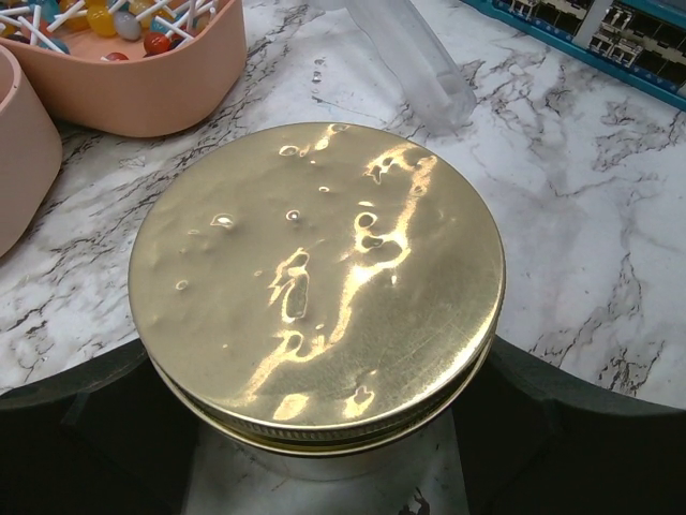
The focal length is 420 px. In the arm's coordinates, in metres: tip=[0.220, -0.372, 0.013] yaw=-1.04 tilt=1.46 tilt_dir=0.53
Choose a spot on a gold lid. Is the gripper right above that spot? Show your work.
Gold lid: at (317, 270)
Going straight down, the gripper lands at: (327, 315)
Error right in the image ~ -0.003 m
Error up in the image ~ -0.018 m, after correcting for the viewing angle (in raw pixels, the point is above the landing spot)
Image right, in the arm's axes = (cos(yaw), sin(yaw)) = (cos(-1.04), sin(-1.04)) = (0.506, -0.862)
Image up, in the arm's axes = (-sin(yaw), cos(yaw)) = (0.862, 0.506)
Move = error right * image right + error up * image up = -0.003 * (0.506, -0.862) + (-0.018) * (0.862, 0.506) = (-0.017, -0.007) m
Target = tip + move = (0.220, -0.372) + (-0.017, -0.007) = (0.203, -0.379) m
Distance to move = sqrt((-0.017)**2 + (-0.007)**2) = 0.018 m
Lined up (within 0.02 m)? 0.018 < 0.02, so yes
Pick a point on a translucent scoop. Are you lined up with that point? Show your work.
Translucent scoop: at (440, 93)
Going straight down, the gripper lands at: (327, 315)
Error right in the image ~ 0.052 m
Error up in the image ~ 0.116 m
Image right, in the arm's axes = (cos(yaw), sin(yaw)) = (cos(-1.04), sin(-1.04)) = (0.506, -0.862)
Image up, in the arm's axes = (-sin(yaw), cos(yaw)) = (0.862, 0.506)
Move = error right * image right + error up * image up = 0.052 * (0.506, -0.862) + 0.116 * (0.862, 0.506) = (0.126, 0.014) m
Target = tip + move = (0.220, -0.372) + (0.126, 0.014) = (0.346, -0.358) m
Distance to move = sqrt(0.126**2 + 0.014**2) = 0.127 m
Lined up (within 0.02 m)? 0.127 >= 0.02, so no
